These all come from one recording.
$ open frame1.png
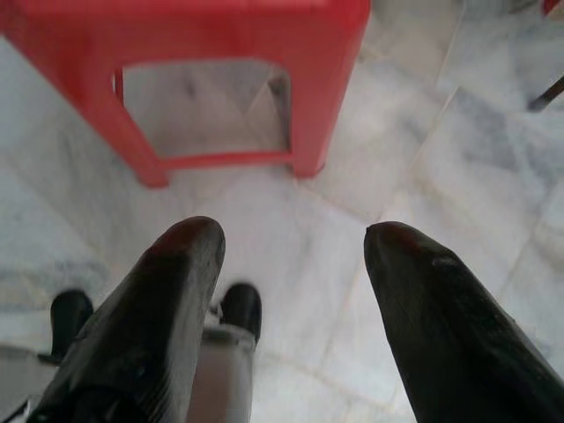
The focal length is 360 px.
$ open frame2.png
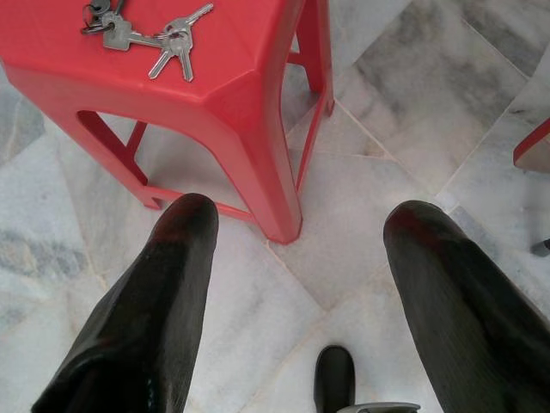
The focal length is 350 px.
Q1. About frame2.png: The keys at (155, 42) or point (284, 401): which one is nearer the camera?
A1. the keys at (155, 42)

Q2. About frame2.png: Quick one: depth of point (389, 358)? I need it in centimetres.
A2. 60.9 cm

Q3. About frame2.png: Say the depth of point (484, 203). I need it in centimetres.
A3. 66.0 cm

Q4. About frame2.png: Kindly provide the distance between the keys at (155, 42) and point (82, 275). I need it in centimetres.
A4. 58.0 cm

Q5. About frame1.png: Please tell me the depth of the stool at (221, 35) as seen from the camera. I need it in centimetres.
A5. 22.8 cm

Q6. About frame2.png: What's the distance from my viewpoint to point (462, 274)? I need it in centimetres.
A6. 6.8 cm

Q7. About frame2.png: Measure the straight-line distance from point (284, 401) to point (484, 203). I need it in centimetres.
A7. 52.0 cm

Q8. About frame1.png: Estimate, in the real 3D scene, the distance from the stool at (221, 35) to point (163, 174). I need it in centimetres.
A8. 37.5 cm

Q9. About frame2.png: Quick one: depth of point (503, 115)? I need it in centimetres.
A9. 69.9 cm

